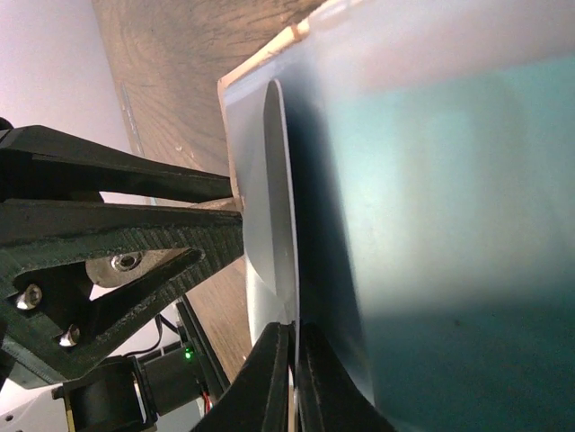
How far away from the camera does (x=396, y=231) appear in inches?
2.29

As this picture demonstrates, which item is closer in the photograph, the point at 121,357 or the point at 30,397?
the point at 30,397

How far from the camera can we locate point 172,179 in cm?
12.1

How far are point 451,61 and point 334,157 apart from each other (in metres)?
0.028

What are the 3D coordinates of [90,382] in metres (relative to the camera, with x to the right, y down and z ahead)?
(-0.203, 0.172, 0.360)

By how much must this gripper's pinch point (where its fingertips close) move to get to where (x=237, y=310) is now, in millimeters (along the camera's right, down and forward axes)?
(-29, 20, 105)

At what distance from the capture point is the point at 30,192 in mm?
119

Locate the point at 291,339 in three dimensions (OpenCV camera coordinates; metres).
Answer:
(0.001, 0.030, 0.084)

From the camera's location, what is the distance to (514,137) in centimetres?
3.9

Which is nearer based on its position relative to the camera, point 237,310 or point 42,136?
point 42,136

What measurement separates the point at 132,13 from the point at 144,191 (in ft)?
0.569

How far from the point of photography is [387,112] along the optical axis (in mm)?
54

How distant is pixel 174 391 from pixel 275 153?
1.300ft

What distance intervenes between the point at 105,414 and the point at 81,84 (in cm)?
44.9

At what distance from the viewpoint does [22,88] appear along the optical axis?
0.489 meters

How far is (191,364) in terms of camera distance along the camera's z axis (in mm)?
408

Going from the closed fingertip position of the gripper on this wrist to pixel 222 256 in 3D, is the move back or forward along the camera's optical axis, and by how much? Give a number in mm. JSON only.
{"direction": "forward", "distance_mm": 20}

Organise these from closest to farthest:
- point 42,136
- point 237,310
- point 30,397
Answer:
point 42,136 < point 237,310 < point 30,397

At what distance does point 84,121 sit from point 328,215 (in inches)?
22.99

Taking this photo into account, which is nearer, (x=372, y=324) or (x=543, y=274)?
(x=543, y=274)

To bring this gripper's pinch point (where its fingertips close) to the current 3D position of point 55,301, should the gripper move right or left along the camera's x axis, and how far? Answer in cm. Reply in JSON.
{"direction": "left", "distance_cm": 7.1}

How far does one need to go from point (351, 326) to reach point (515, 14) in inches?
2.40

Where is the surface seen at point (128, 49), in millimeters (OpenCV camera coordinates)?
(-132, -138, 290)

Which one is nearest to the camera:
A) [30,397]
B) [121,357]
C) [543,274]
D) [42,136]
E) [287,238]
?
[543,274]

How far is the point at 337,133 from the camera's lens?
0.065 metres

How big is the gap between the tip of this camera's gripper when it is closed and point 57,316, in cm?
7.1

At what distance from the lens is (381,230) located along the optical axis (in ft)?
0.201
